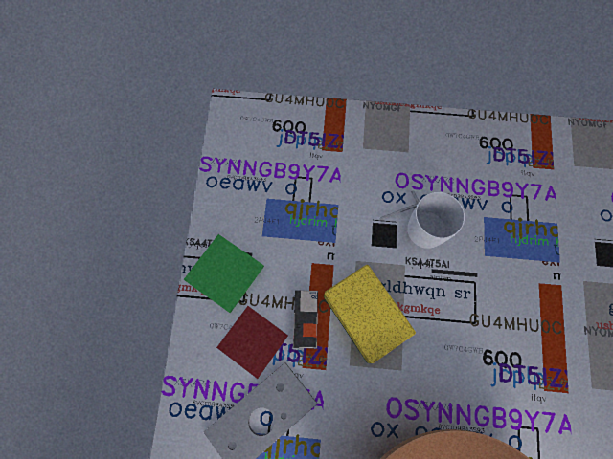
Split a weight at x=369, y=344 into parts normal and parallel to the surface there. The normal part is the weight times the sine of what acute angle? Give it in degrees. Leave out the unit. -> 90
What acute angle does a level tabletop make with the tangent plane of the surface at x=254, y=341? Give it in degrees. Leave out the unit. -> 0
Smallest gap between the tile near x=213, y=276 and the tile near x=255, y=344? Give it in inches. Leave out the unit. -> 0.5
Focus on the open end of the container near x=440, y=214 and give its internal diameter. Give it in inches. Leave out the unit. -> 2.3
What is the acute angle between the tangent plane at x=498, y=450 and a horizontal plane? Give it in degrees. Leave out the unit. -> 73
